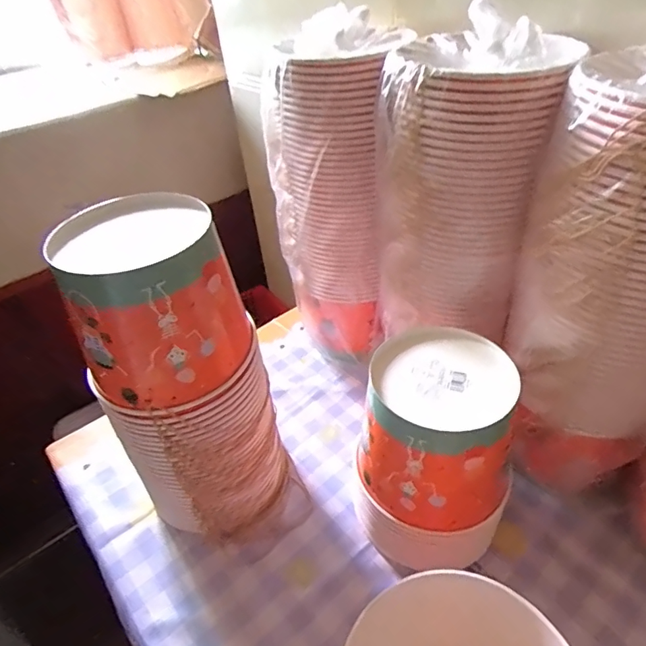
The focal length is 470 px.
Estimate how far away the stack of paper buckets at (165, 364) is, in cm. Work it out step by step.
Edge pixels: (116, 197), (235, 534)
True size: about 36.8 cm
Size in the image = sqrt((235 - 116)^2 + (534 - 197)^2) = 357 px
Depth = focal length * true size / size in the image = 470 * 36.8 / 357 = 48.4 cm
